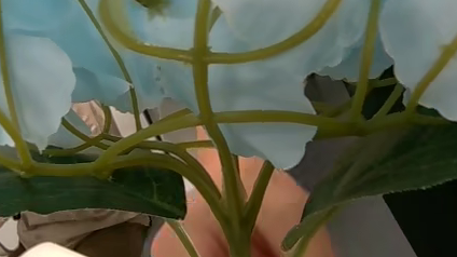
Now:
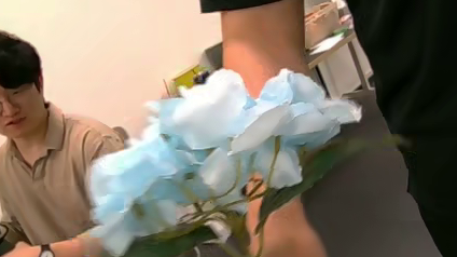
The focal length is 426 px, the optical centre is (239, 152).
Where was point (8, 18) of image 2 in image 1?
out of view
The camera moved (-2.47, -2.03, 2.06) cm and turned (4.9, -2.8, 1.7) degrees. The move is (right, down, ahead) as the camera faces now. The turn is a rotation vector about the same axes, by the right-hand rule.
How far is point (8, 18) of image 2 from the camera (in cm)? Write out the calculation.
In image 1: out of view, so can't triangulate
Depth ~ 182.9 cm
